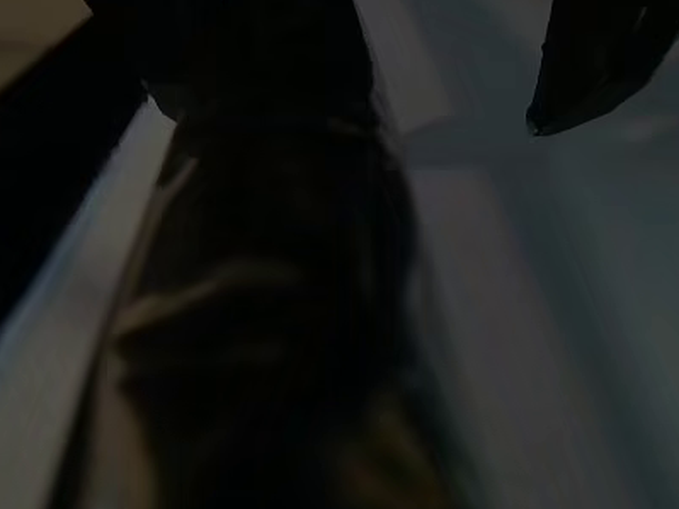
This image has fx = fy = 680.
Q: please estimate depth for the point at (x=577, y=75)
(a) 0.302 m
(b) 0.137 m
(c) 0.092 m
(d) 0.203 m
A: c
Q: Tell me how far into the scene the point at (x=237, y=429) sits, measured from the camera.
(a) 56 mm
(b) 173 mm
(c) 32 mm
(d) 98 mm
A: d
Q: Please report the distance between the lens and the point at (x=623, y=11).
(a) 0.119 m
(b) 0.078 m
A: b
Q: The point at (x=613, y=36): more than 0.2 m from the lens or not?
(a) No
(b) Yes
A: a
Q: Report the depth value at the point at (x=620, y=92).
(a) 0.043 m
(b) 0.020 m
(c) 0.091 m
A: c
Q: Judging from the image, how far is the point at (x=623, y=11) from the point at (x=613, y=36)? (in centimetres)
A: 0.4 cm.
